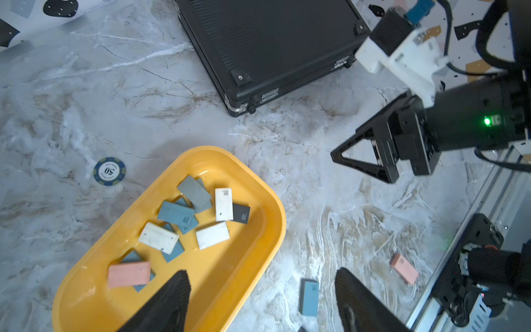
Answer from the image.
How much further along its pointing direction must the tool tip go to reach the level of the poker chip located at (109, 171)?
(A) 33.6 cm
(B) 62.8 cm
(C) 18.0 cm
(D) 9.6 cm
C
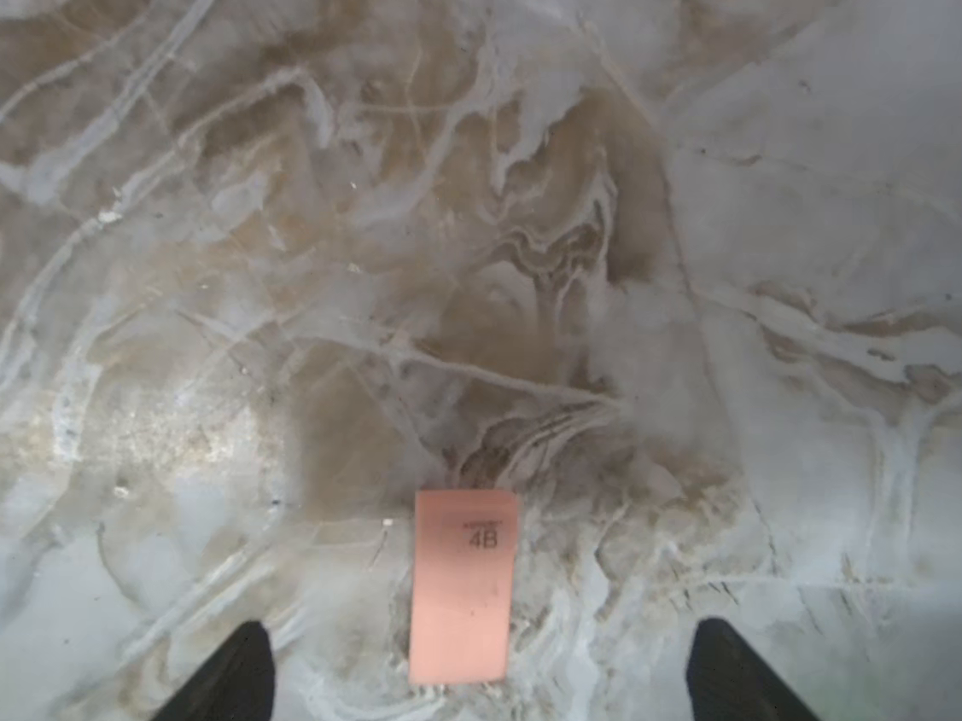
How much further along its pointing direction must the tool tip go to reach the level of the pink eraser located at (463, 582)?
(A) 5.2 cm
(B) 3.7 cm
B
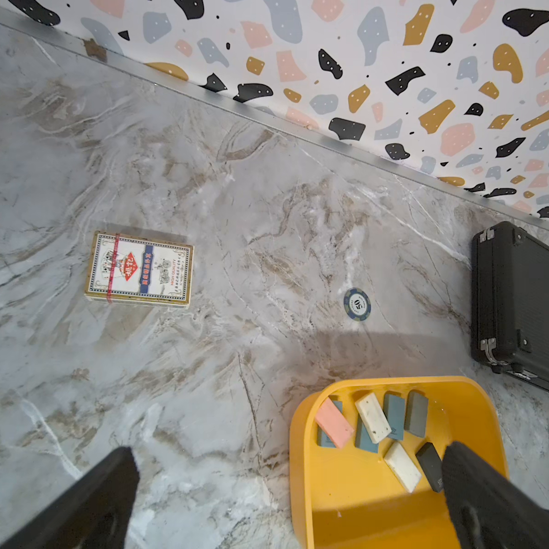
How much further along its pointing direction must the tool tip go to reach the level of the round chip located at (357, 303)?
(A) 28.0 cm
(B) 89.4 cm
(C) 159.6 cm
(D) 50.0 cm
A
